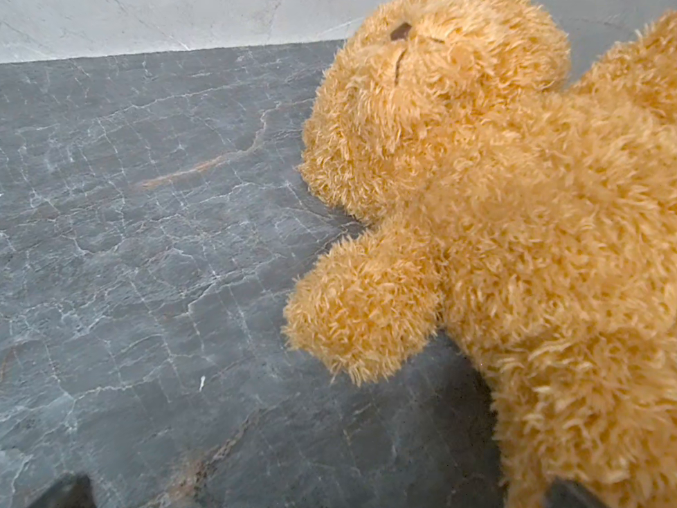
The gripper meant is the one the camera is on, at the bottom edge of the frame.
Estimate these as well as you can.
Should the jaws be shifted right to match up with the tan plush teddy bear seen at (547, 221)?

Yes

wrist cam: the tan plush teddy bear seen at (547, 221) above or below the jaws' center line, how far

Up: 0.8 in

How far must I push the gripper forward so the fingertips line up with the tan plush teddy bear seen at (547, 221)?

3.3 in

